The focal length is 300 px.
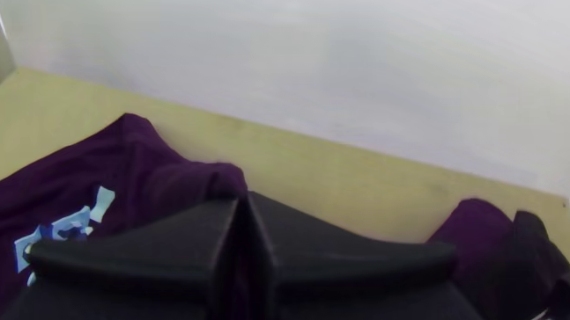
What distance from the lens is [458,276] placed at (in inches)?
8.85

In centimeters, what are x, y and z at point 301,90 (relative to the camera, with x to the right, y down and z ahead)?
(3.0, -11.9, 51.1)

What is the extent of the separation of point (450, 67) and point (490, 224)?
0.817ft

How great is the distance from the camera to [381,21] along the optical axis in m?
0.383

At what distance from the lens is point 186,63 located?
534 millimetres

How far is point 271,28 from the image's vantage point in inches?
17.19

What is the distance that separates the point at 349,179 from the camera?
15.05 inches

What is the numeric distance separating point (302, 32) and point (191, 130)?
22.2 centimetres

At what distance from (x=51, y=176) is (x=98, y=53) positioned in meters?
0.417

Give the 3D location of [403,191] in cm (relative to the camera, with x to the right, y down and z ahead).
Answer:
(15.6, 4.4, 37.5)

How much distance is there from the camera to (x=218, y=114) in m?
0.438

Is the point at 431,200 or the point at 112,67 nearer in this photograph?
the point at 431,200

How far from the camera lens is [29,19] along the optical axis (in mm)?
548

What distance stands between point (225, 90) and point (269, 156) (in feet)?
0.746

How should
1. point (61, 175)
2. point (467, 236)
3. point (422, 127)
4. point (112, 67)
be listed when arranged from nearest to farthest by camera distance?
point (467, 236) → point (61, 175) → point (422, 127) → point (112, 67)

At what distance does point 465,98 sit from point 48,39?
978 millimetres

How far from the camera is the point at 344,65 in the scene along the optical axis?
1.489 feet

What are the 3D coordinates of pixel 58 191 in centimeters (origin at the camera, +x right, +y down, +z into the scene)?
(-26.3, 4.6, 28.4)

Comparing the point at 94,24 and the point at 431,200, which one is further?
the point at 94,24

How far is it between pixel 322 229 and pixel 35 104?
61.2cm

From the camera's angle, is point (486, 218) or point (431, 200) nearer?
point (486, 218)

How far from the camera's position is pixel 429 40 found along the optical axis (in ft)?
1.251

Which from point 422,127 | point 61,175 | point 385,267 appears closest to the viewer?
point 385,267
